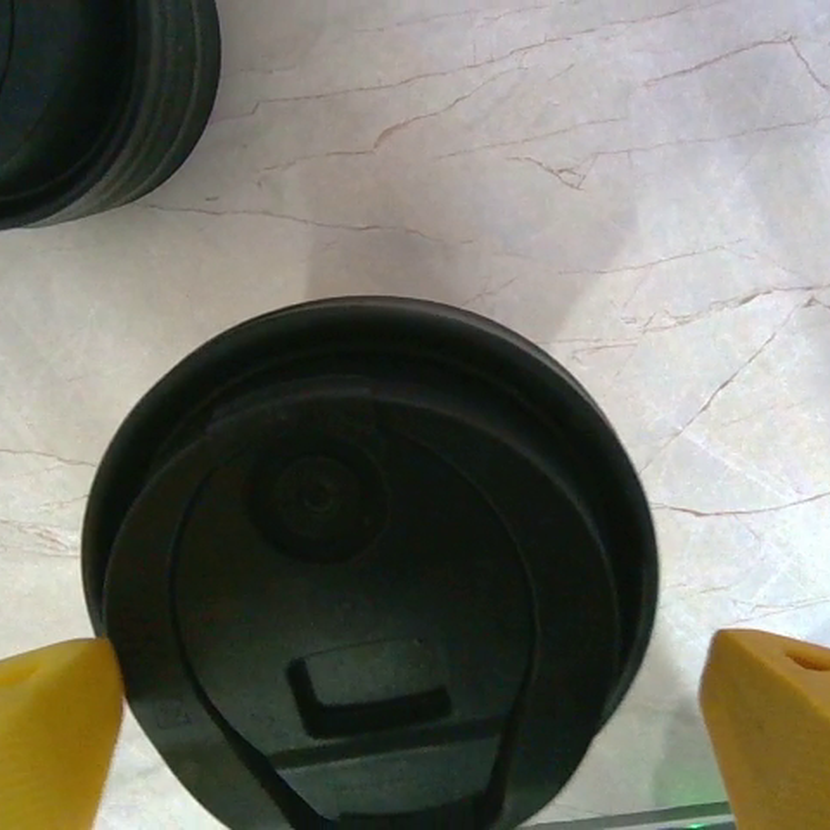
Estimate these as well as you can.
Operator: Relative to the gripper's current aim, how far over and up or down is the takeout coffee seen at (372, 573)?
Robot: left: 0.004 m and up: 0.021 m
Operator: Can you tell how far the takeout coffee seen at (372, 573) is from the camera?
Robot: 0.079 m
